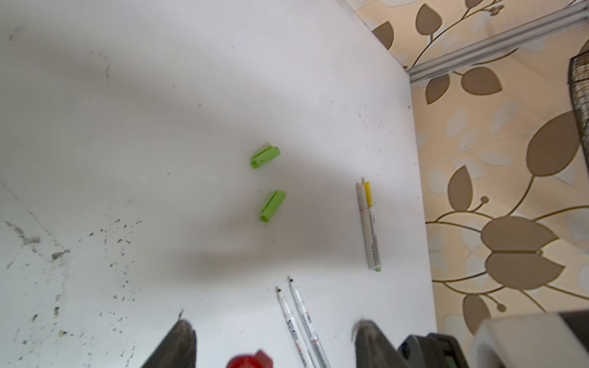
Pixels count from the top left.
Question: please estimate depth for the spot at (225, 363)
A) 12 cm B) 26 cm C) 18 cm D) 8 cm
Answer: B

Question: Give me the depth of the spot at (16, 15).
A) 17 cm B) 8 cm C) 4 cm
Answer: A

Question: Distance, the spot at (131, 328) to the spot at (225, 363)?
A) 6 cm B) 15 cm C) 9 cm D) 23 cm
Answer: C

Question: What's the distance to the spot at (131, 328) from the camera position?
A) 31 cm B) 20 cm
Answer: B

Question: Which sits further from the lens, the spot at (344, 332) or the spot at (75, 58)?
A) the spot at (75, 58) B) the spot at (344, 332)
Answer: B

